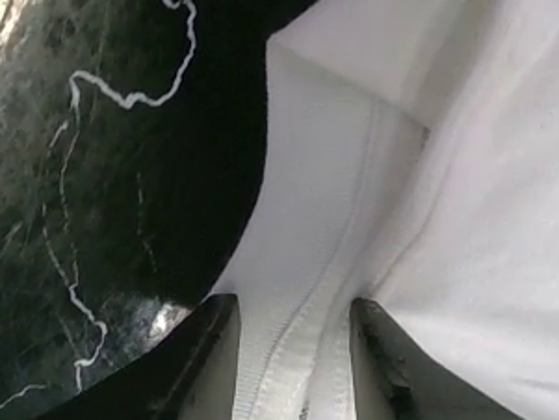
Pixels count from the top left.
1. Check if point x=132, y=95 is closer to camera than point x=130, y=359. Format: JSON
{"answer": true}
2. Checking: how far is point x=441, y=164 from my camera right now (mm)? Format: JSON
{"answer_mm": 136}
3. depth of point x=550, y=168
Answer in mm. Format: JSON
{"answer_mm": 138}
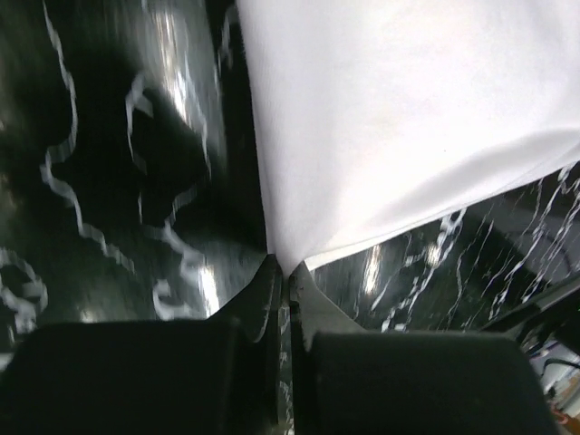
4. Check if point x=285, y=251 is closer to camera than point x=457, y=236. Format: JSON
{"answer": true}
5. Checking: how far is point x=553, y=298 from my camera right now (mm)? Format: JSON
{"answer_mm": 438}
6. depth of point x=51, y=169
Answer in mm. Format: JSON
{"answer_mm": 100}
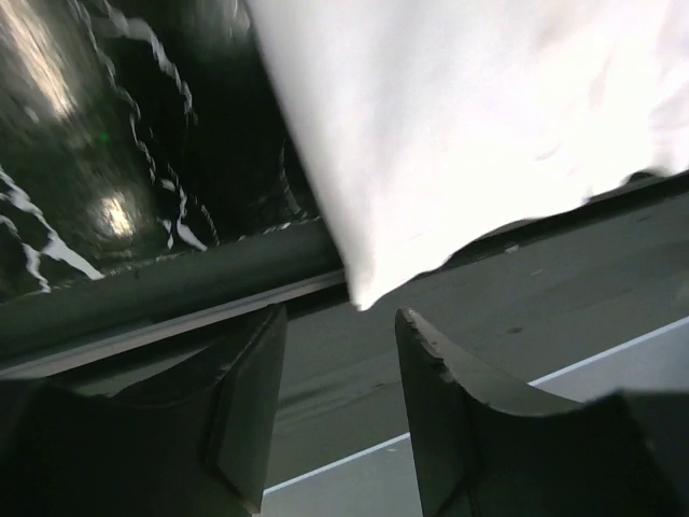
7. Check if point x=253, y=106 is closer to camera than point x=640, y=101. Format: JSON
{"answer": true}
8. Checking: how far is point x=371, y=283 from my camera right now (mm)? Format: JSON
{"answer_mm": 164}
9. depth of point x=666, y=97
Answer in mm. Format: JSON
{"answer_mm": 170}
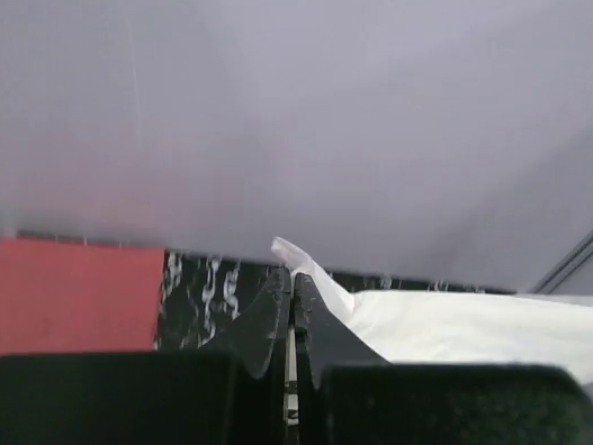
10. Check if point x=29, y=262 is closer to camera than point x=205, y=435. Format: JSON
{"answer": false}
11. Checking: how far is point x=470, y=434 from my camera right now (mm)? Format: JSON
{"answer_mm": 30}
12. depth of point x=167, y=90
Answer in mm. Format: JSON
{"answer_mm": 616}
